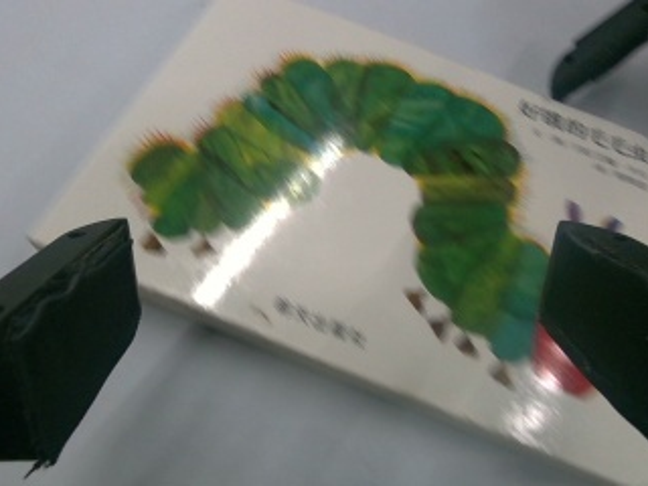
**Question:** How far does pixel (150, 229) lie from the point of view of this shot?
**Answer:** 0.127 m

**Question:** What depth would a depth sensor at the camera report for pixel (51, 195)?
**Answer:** 0.140 m

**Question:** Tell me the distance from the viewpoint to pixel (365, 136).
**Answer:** 0.150 m

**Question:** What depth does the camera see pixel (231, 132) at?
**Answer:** 0.144 m

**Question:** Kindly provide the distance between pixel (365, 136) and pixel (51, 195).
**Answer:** 0.105 m

